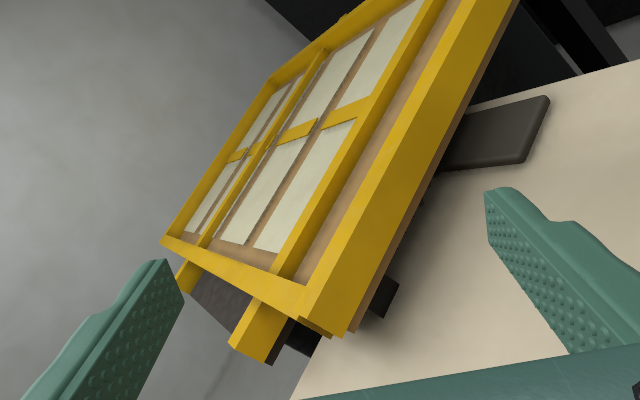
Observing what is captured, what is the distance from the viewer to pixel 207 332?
10.133 feet

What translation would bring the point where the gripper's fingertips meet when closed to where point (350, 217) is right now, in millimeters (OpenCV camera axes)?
(55, 15, 650)

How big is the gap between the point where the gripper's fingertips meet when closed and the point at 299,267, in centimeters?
90.1

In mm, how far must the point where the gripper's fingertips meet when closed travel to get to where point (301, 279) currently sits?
861

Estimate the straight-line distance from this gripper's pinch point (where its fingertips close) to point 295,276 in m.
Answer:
0.90

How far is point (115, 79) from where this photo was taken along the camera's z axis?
284.8 cm

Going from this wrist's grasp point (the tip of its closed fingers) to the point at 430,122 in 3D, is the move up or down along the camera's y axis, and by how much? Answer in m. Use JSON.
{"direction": "up", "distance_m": 0.170}

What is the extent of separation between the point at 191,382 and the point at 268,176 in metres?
2.04

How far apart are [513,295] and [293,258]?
511 mm

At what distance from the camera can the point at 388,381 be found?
0.79 metres

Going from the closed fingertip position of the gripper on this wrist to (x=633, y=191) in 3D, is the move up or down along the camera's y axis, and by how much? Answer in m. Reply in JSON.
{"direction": "up", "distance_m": 0.030}

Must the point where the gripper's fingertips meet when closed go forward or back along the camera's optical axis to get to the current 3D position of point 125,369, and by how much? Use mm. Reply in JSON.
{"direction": "back", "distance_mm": 35}

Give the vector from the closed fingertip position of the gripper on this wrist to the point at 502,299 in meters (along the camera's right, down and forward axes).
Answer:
(0.293, 0.143, 0.546)

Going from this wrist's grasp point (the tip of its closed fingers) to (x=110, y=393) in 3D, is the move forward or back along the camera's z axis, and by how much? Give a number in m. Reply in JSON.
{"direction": "back", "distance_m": 0.043}

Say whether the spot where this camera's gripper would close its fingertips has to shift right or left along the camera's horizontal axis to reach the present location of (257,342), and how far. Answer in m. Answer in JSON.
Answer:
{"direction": "left", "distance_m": 0.146}

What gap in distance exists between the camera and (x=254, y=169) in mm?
1947

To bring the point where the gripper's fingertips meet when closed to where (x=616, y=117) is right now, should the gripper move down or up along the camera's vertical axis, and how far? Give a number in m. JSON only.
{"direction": "up", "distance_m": 0.156}

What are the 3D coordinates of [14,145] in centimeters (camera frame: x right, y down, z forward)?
(-183.4, -32.7, 258.9)

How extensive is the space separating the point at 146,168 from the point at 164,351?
1.26 meters

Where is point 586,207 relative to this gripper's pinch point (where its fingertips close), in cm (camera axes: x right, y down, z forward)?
(41.4, -0.6, 52.1)
